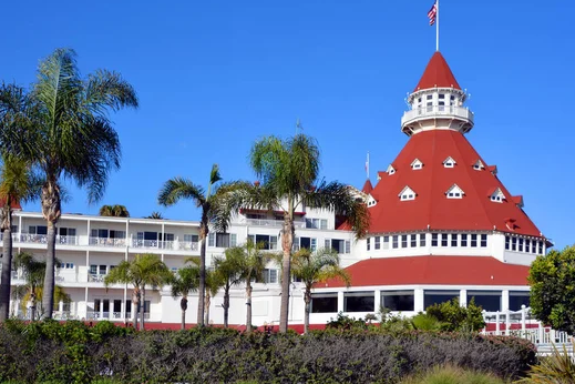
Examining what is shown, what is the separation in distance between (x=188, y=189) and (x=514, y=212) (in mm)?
40558

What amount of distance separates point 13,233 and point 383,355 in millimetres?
53001

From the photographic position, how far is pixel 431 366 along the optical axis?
21.8 m

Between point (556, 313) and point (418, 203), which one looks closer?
point (556, 313)

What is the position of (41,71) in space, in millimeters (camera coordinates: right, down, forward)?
(-8001, -3910, 26760)

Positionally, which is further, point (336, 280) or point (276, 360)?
point (336, 280)

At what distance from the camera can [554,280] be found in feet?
121

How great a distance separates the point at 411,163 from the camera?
242ft

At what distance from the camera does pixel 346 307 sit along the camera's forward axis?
65.5 m

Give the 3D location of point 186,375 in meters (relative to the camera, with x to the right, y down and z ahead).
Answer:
(-2.54, 4.62, 20.64)

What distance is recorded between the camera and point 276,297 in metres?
70.5

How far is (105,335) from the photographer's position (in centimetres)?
2097

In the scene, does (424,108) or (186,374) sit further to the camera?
(424,108)

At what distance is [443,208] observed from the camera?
68.5 m

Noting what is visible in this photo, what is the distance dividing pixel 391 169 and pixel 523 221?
12840 mm

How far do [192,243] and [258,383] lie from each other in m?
52.0

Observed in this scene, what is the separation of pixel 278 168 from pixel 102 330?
1339 cm

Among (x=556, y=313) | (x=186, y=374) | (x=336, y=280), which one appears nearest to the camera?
(x=186, y=374)

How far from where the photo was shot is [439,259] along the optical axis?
214 feet

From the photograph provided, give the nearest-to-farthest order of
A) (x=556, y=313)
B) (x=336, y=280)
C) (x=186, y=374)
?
1. (x=186, y=374)
2. (x=556, y=313)
3. (x=336, y=280)

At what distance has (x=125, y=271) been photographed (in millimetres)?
59968

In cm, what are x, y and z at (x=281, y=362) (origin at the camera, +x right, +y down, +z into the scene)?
(-14, 433, 2083)

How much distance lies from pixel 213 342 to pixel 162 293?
4934 centimetres
